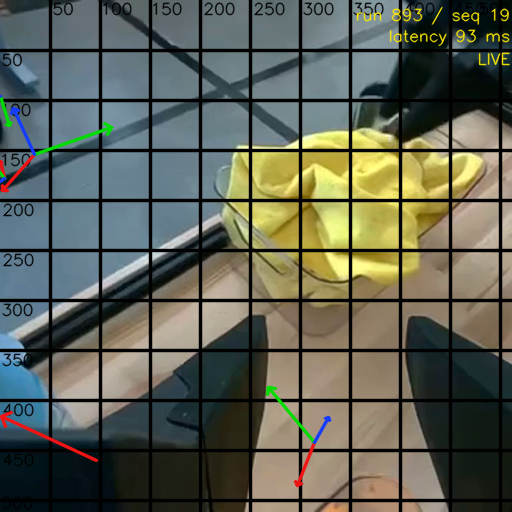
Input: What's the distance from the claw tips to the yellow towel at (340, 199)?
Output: 30.9 cm.
